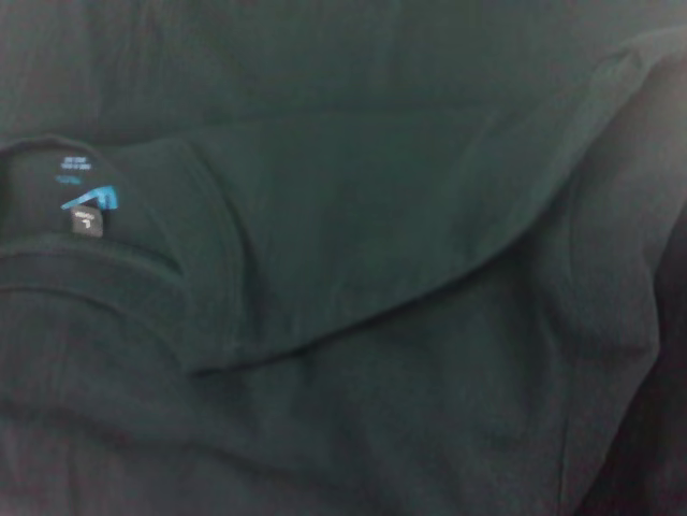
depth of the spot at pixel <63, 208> approx. 13.0 in
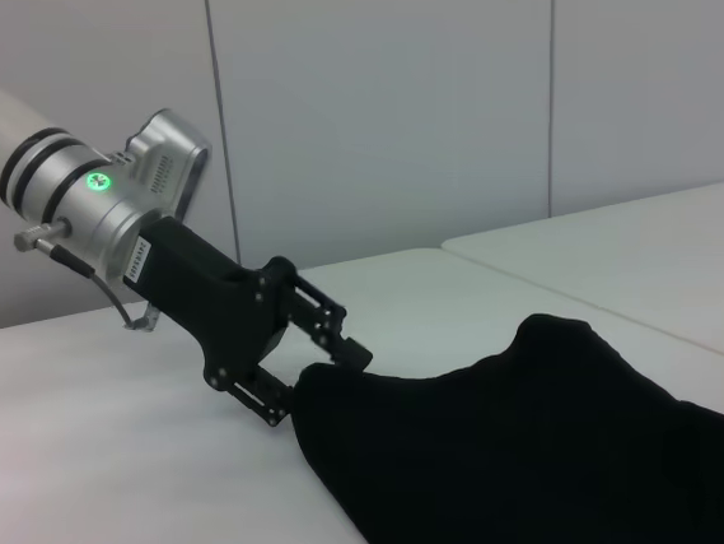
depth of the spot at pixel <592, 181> approx. 39.7 in
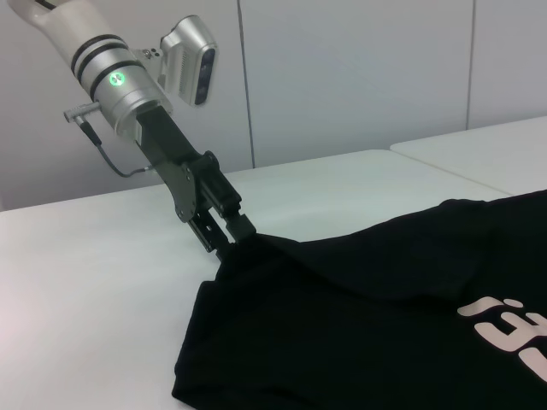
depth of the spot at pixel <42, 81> approx. 29.2 in
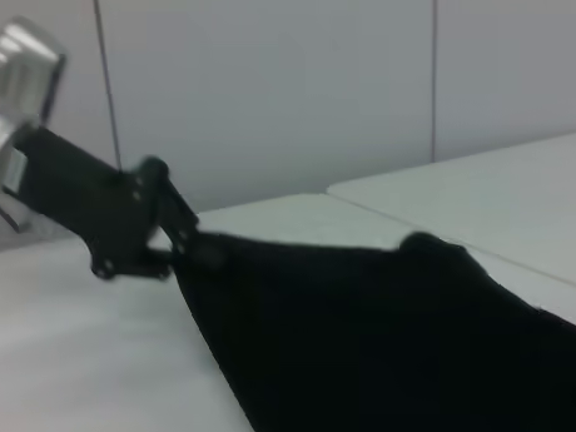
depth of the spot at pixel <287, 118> approx. 35.3 in
